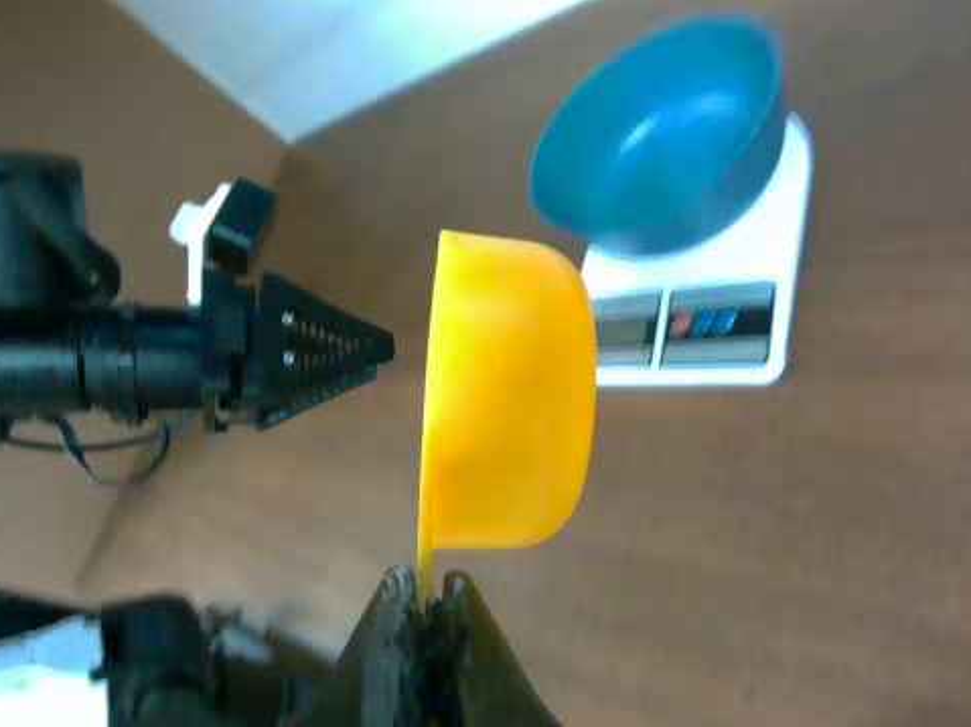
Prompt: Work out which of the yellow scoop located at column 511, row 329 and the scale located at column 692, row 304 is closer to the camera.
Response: the yellow scoop

